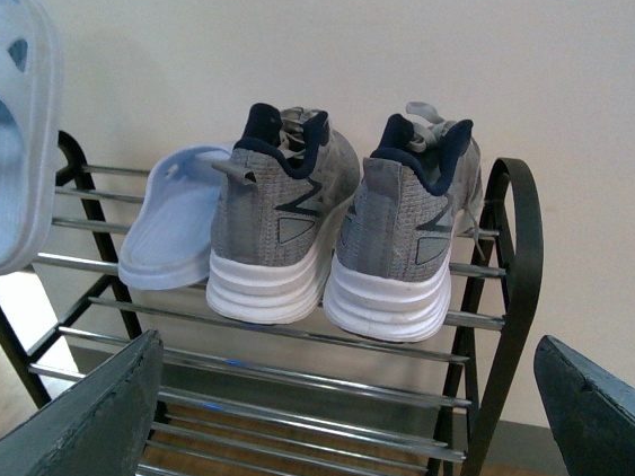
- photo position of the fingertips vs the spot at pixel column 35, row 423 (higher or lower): Higher.
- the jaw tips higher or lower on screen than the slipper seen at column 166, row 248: Lower.
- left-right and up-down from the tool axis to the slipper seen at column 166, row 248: Left 12.3 centimeters / down 10.9 centimeters.
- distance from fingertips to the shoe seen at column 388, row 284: 17.4 centimeters.
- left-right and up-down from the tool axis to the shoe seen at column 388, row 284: Right 3.7 centimeters / down 8.6 centimeters.
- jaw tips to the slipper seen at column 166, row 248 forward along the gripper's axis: 22.7 centimeters.
